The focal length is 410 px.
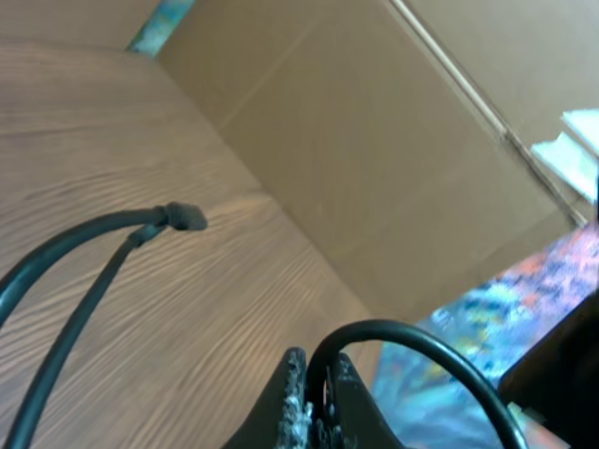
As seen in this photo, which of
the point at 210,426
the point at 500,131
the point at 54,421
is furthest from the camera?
the point at 500,131

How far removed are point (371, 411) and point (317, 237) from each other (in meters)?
0.835

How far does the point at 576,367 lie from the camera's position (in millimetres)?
118

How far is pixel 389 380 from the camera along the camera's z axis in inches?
37.78

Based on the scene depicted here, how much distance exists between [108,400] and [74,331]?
0.079 meters

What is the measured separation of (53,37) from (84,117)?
0.548 feet

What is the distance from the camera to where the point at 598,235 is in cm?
71.6

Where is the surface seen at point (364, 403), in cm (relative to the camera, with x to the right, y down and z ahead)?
(1.1, 3.0, 6.8)

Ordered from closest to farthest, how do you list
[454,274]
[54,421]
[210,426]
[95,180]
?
[54,421], [210,426], [95,180], [454,274]

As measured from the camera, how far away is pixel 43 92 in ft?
2.012

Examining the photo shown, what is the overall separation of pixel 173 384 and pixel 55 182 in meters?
0.292

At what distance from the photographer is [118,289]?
1.651ft

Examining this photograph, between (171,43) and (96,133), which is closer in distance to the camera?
(96,133)

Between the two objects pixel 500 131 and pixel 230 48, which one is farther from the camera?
pixel 230 48

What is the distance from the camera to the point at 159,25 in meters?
0.858

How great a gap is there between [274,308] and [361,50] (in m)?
0.492

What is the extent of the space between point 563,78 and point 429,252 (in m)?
0.385

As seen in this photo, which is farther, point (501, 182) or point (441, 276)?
point (441, 276)

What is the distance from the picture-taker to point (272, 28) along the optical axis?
799 mm

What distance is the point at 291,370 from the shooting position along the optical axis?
0.080 meters

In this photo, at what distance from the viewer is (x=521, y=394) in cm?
14.1

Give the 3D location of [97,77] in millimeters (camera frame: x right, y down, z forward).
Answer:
(-348, -254, 724)

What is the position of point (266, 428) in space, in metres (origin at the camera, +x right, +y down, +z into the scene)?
(-0.005, 0.030, 0.061)
